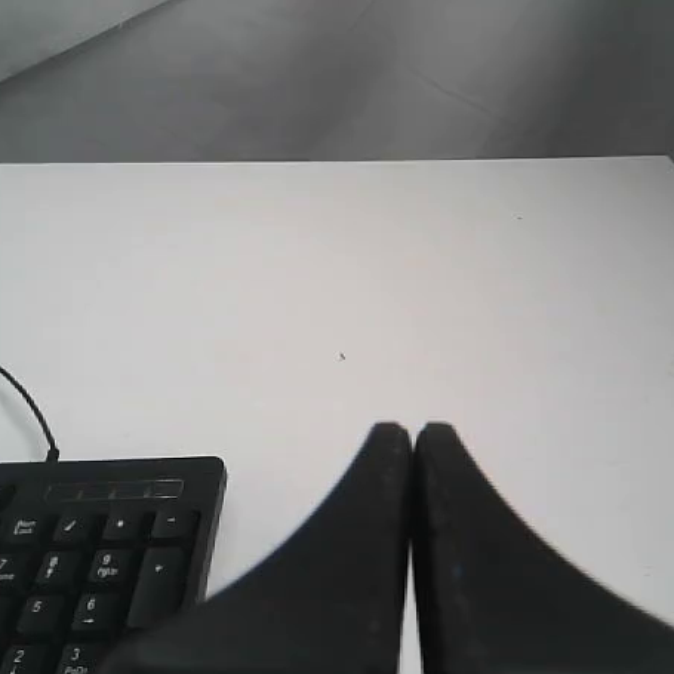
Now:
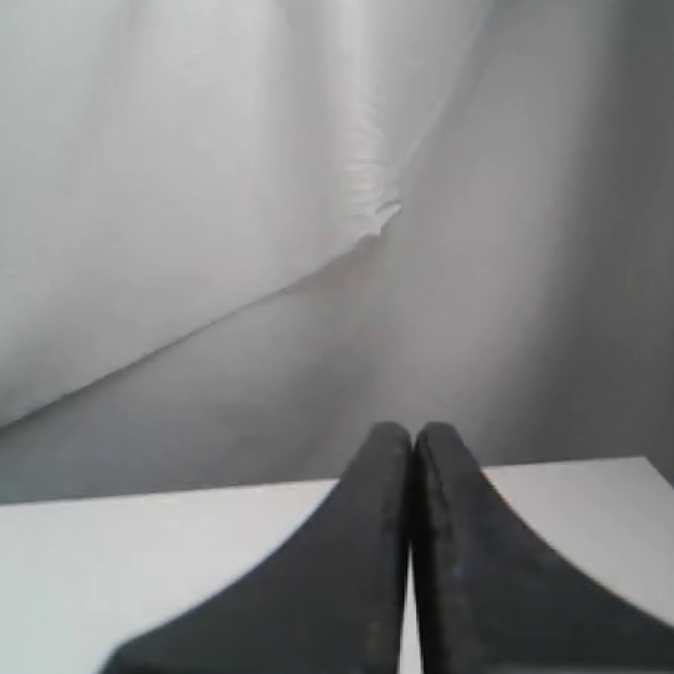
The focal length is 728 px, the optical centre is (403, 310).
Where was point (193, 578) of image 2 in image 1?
[196, 241]
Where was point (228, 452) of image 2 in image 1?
[228, 135]
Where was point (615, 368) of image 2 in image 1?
[649, 66]
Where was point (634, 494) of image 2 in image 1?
[652, 191]
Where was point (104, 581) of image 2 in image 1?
[105, 239]
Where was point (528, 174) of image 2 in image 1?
out of view
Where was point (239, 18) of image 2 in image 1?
out of view
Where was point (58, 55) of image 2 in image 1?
out of view
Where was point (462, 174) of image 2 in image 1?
out of view
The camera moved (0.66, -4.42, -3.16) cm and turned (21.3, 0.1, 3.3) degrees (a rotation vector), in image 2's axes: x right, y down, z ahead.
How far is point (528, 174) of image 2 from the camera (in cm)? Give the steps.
In image 1: out of view, so can't triangulate
Depth ~ 89.6 cm
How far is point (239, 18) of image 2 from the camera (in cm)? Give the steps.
In image 1: out of view, so can't triangulate
Depth ~ 82.1 cm
